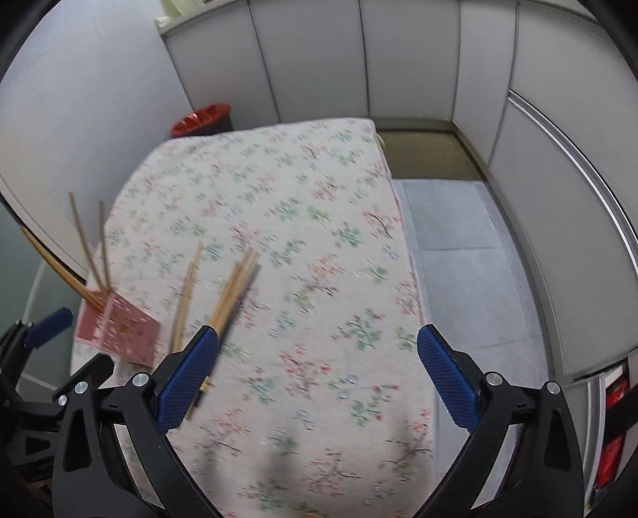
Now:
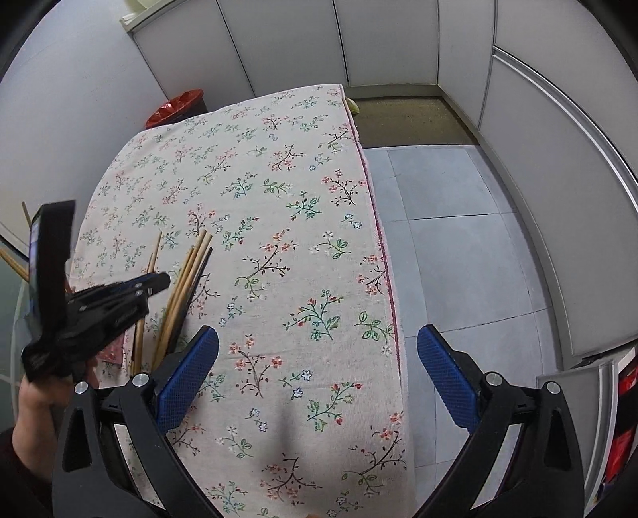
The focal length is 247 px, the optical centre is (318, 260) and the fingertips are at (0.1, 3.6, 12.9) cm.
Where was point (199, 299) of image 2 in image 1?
[246, 310]
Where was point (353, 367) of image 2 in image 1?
[391, 372]
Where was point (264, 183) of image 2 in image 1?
[308, 210]
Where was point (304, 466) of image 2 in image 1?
[346, 459]
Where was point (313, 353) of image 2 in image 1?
[357, 361]
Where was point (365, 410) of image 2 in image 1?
[401, 407]
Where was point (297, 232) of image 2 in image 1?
[342, 258]
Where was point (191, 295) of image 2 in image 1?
[237, 306]
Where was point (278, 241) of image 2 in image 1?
[324, 264]
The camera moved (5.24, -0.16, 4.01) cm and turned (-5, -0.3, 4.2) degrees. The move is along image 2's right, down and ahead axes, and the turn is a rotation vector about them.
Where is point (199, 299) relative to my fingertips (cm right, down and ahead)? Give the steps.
Same point in image 1: (246, 310)
Lens distortion: too large to triangulate
Depth ≈ 25.1 cm
Right of the camera ≈ -13.4 cm
Down from the camera ≈ 4.4 cm
Offset = (right, down, depth) - fingertips = (-13.4, 4.4, 25.1) - (0.1, 3.6, 12.9) = (-13.5, 0.8, 12.2) cm
Between the fingers? no
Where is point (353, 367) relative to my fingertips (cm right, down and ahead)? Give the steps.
Same point in image 1: (391, 372)
Lens distortion: too large to triangulate
Depth ≈ 18.7 cm
Right of the camera ≈ 2.8 cm
Down from the camera ≈ 8.8 cm
Offset = (right, down, depth) - fingertips = (2.8, 8.8, 18.7) - (0.1, 3.6, 12.9) = (2.7, 5.2, 5.8) cm
Between the fingers? no
